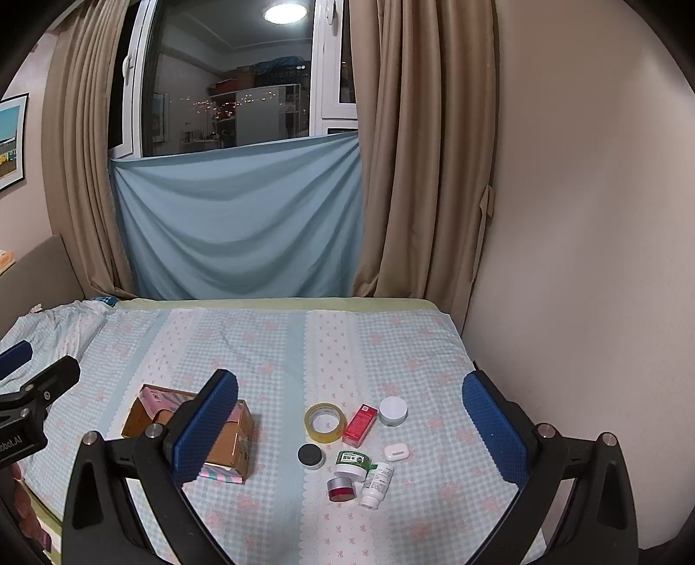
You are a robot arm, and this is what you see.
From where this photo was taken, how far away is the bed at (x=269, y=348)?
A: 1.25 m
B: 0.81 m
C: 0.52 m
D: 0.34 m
B
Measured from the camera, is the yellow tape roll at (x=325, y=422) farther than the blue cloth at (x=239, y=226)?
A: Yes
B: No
B
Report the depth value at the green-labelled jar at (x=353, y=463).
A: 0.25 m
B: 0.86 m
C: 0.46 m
C
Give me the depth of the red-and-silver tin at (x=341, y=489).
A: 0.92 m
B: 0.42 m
B
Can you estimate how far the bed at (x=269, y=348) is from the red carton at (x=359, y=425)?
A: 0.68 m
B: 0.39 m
B
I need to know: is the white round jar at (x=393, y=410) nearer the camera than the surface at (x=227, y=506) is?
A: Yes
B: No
B
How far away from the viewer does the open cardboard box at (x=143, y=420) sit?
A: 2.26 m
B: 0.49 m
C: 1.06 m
B
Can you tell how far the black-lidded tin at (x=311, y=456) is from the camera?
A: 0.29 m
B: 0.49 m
B
